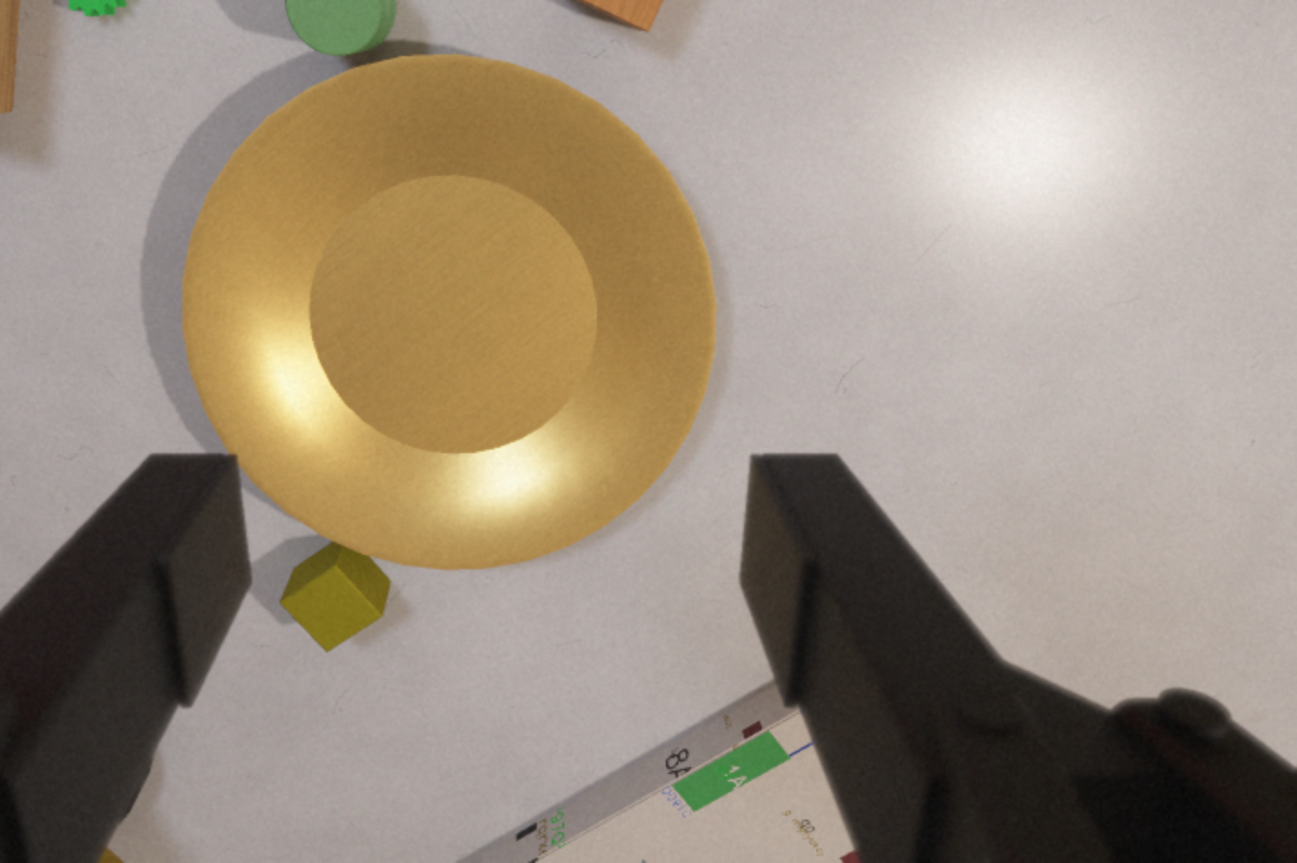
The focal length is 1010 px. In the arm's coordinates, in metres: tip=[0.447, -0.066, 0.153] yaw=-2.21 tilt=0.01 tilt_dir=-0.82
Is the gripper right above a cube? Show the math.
Cube: pixel (336, 593)
Going straight down, the gripper lands at: (515, 198)
Gap right in the picture ≈ -0.070 m
Gap up in the picture ≈ -0.148 m
Picture right, in the arm's axes = (cos(yaw), sin(yaw)) = (cos(-2.21), sin(-2.21)) = (-0.597, -0.803)
Picture up, in the arm's axes = (-sin(yaw), cos(yaw)) = (0.803, -0.597)
Move = gap right × picture right + gap up × picture up = -0.070 × (-0.597, -0.803) + (-0.148) × (0.803, -0.597) = (-0.077, 0.145) m
New position = tip + move = (0.447, -0.066) + (-0.077, 0.145) = (0.370, 0.079) m
Length of the move = √((-0.077)² + 0.145²) = 0.164 m
Lined up (within 0.02 m)? 0.164 ≥ 0.02, so no
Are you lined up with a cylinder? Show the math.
Cylinder: pixel (341, 20)
Going straight down, the gripper lands at: (515, 198)
Gap right in the picture ≈ -0.052 m
Gap up in the picture ≈ 0.058 m
Picture right, in the arm's axes = (cos(yaw), sin(yaw)) = (cos(-2.21), sin(-2.21)) = (-0.597, -0.803)
Picture up, in the arm's axes = (-sin(yaw), cos(yaw)) = (0.803, -0.597)
Move = gap right × picture right + gap up × picture up = -0.052 × (-0.597, -0.803) + 0.058 × (0.803, -0.597) = (0.078, 0.007) m
New position = tip + move = (0.447, -0.066) + (0.078, 0.007) = (0.525, -0.059) m
Length of the move = √(0.078² + 0.007²) = 0.078 m
Lined up (within 0.02 m)? 0.078 ≥ 0.02, so no
